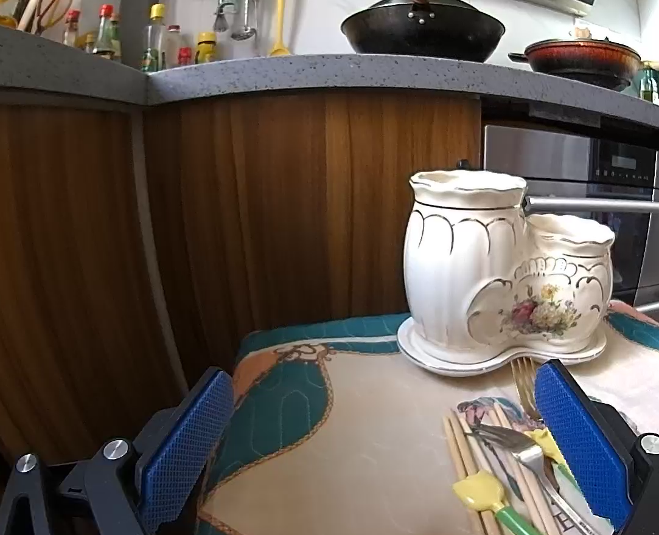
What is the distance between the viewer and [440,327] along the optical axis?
254 mm

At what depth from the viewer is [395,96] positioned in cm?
44.5

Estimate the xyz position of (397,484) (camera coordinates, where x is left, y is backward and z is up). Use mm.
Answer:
(-34, -184, -123)

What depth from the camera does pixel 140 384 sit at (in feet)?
1.366

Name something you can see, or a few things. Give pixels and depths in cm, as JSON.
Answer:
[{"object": "red pan", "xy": [579, 59], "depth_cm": 61.5}, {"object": "silver fork", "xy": [512, 448], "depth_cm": 19.1}, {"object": "black wok", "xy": [421, 32], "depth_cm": 58.0}, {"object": "green-handled yellow-tipped utensil", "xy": [512, 515], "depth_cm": 14.1}, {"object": "quilted mat", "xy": [336, 457], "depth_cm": 20.7}, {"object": "white ceramic utensil holder", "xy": [501, 281], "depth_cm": 22.5}]

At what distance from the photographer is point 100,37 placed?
0.539 metres

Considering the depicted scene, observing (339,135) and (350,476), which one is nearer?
(350,476)

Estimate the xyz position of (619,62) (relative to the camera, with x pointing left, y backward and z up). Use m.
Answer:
(-0.651, -0.576, 0.486)

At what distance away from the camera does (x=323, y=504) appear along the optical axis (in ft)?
0.567

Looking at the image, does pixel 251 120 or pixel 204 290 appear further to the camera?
pixel 204 290

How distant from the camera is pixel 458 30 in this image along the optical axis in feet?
1.895

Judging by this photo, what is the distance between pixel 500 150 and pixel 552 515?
46.8 cm

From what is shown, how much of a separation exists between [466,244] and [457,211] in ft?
0.070

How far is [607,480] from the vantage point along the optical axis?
0.177 feet

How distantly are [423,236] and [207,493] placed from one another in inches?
8.36

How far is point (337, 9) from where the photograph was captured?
869mm

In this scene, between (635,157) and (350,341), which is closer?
(350,341)

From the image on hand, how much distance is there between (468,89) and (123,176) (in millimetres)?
450
